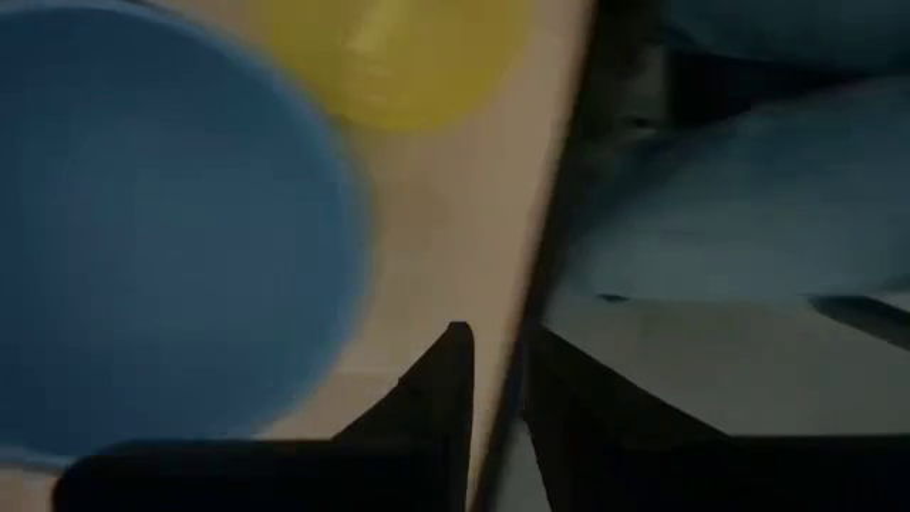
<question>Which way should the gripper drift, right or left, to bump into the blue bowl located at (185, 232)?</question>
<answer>left</answer>
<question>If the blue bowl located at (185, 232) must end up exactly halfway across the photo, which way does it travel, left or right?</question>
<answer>right</answer>
